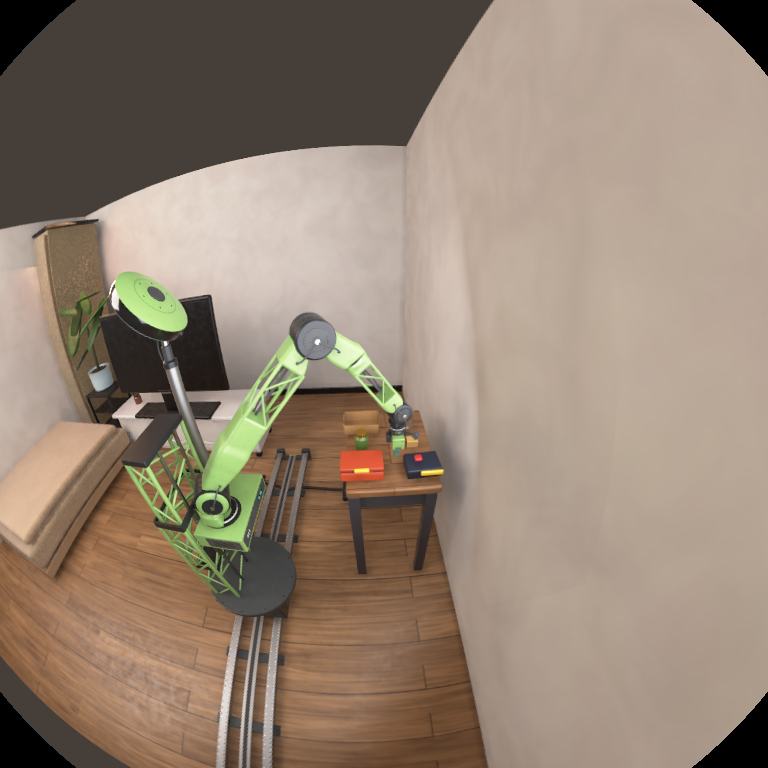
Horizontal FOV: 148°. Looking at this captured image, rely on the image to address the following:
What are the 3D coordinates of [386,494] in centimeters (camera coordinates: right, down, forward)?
(1.0, 45.0, 115.1)

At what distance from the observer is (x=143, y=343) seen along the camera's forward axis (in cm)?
187.0

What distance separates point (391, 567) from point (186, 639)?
133.1 centimetres

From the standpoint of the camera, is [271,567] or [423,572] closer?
[271,567]

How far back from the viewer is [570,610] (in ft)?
1.434

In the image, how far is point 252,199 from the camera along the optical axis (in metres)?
2.365

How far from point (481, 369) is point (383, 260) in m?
2.119

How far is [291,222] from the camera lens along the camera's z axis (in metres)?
2.530

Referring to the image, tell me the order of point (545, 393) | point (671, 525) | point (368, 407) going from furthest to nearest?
point (368, 407)
point (545, 393)
point (671, 525)

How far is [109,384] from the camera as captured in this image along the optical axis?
7.038ft

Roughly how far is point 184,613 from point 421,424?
6.018 feet

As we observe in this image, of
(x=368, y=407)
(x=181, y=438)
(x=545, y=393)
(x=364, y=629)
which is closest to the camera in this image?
(x=545, y=393)

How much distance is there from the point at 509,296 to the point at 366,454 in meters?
0.836

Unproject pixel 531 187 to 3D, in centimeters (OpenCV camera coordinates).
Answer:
(38.1, -50.8, 58.2)

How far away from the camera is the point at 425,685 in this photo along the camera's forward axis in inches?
34.87

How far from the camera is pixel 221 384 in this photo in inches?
82.83

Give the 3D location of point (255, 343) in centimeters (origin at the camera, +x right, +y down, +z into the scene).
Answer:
(-143.7, -45.3, 308.7)

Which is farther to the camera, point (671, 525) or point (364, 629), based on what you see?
point (364, 629)

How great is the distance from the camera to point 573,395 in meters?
0.539

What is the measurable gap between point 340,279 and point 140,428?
253.7cm

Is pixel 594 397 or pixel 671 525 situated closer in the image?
pixel 671 525

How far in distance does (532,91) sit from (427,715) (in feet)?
7.581

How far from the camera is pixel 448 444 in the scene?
1546mm
